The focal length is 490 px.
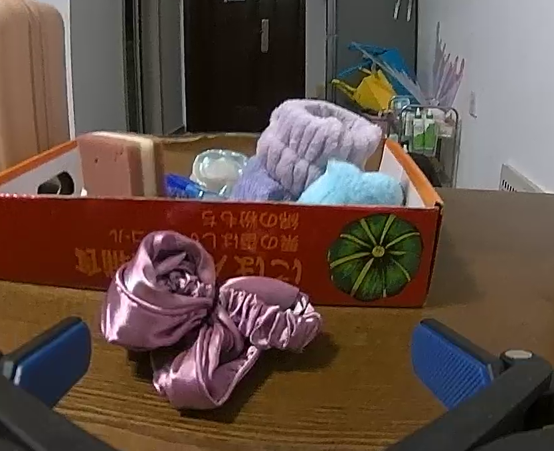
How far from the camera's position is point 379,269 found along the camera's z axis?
0.30 meters

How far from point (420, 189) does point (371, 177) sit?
49 mm

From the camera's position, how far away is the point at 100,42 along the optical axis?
2.90m

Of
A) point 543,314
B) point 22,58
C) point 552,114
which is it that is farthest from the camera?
point 552,114

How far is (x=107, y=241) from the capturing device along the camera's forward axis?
309 mm

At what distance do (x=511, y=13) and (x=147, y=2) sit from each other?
318.1cm

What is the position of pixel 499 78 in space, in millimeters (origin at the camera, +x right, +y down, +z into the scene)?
(717, -463, 1424)

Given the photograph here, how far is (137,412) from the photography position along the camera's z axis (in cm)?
21.8

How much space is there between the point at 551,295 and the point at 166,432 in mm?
281

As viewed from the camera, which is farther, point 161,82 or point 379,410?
point 161,82

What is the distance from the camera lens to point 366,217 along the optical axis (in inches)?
11.43

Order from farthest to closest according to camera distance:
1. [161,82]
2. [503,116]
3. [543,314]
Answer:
[161,82] → [503,116] → [543,314]

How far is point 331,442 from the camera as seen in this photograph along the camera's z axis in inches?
7.99

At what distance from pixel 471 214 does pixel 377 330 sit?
25.4cm

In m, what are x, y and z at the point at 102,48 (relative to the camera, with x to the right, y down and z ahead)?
(-1.129, -1.145, 2.937)

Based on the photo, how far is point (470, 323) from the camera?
29.5 centimetres

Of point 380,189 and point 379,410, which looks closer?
point 379,410

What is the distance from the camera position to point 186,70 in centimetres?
464.0

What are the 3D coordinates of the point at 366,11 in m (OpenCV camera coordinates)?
(0.547, -1.274, 2.744)

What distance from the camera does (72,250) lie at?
1.032 ft

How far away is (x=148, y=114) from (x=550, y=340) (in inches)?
155.06

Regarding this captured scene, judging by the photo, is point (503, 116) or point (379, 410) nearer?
point (379, 410)

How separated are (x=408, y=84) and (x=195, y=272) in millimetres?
2052
